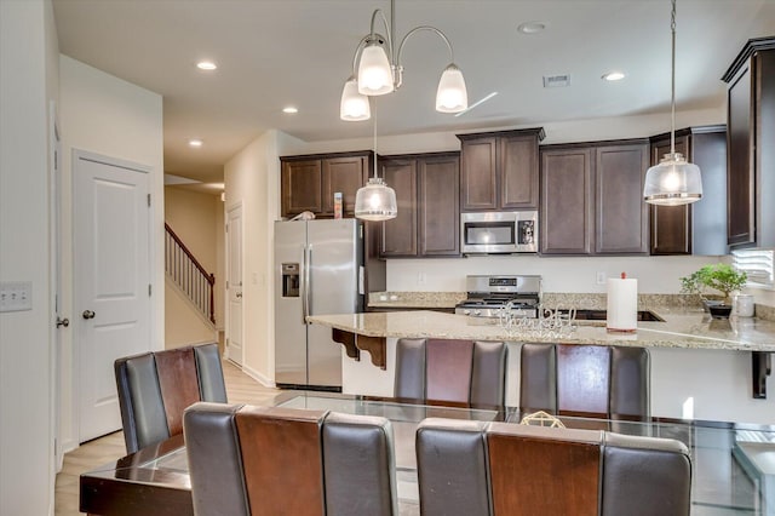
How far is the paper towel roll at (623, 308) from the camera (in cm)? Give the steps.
Endpoints: (623, 277), (622, 331)
Actual size: about 26.7 cm
Apparent size = sqrt((623 - 622)^2 + (331 - 277)^2) = 54 px
Focal length: about 530 px
Distance = focal length * actual size / apparent size = 530 * 26.7 / 54 = 262.1 cm
